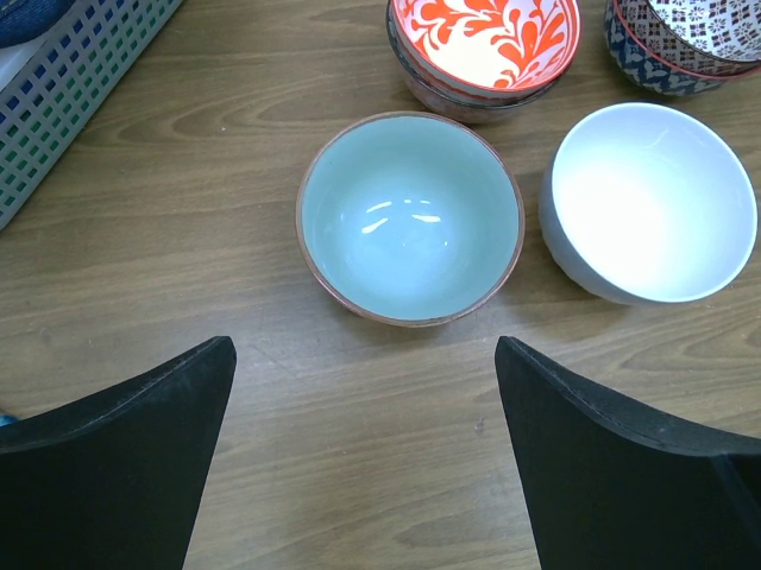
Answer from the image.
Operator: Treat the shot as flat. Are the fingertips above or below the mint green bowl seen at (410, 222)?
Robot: Below
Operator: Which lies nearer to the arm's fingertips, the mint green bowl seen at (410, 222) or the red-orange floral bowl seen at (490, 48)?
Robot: mint green bowl
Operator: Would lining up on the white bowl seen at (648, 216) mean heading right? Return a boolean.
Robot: True
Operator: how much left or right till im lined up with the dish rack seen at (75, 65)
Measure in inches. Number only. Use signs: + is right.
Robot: -6.5
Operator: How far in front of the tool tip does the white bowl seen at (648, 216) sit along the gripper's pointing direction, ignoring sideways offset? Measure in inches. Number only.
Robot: 5.5
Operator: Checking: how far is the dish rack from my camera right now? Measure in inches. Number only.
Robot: 10.1
